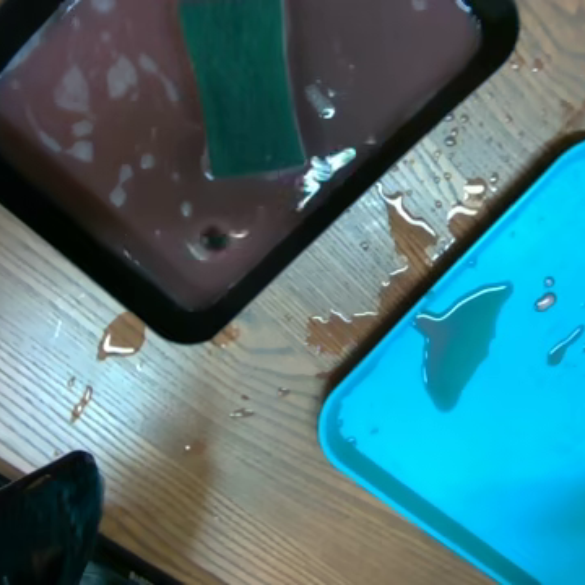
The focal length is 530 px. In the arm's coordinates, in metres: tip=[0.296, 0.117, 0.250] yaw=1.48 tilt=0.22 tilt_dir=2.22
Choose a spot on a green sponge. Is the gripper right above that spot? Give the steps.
Green sponge: pixel (234, 30)
Spot straight below the gripper: (290, 227)
Offset right in the image: about -0.028 m
Offset up in the image: about 0.109 m
Image right, in the arm's axes = (cos(yaw), sin(yaw)) = (cos(1.48), sin(1.48)) = (0.091, 0.996)
Image up, in the arm's axes = (-sin(yaw), cos(yaw)) = (-0.996, 0.091)
Move = offset right * image right + offset up * image up = -0.028 * (0.091, 0.996) + 0.109 * (-0.996, 0.091) = (-0.111, -0.018) m
Target = tip + move = (0.296, 0.117) + (-0.111, -0.018) = (0.185, 0.099) m
Length of the move = sqrt((-0.111)^2 + (-0.018)^2) = 0.112 m
Lined up (within 0.02 m)? 0.112 >= 0.02, so no
